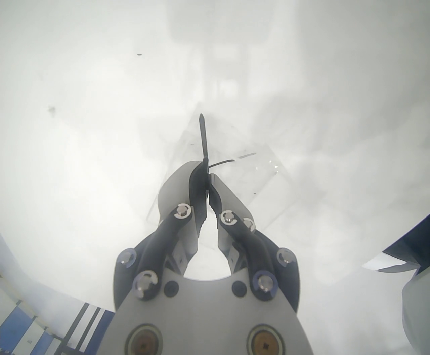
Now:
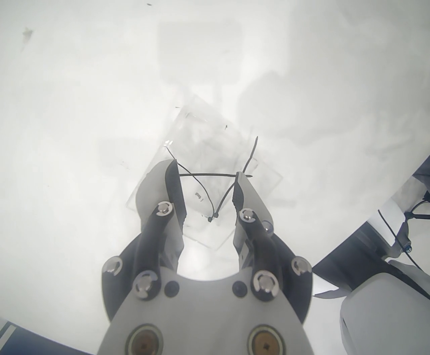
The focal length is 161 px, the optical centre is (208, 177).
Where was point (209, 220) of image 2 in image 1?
hidden
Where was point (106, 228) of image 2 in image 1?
hidden
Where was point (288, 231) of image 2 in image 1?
[332, 237]
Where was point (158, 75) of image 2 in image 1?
[168, 119]
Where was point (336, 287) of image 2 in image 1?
[404, 262]
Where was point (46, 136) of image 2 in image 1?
[96, 185]
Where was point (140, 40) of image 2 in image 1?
[143, 92]
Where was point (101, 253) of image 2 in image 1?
hidden
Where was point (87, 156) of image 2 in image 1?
[130, 195]
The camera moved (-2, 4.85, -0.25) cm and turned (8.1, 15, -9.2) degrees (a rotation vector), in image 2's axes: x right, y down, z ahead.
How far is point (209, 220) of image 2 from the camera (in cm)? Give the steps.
Same point in image 1: hidden, so can't triangulate
Estimated depth ≈ 19.1 cm
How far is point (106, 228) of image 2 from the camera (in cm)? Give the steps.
Same point in image 1: hidden, so can't triangulate
Estimated depth ≈ 18.9 cm
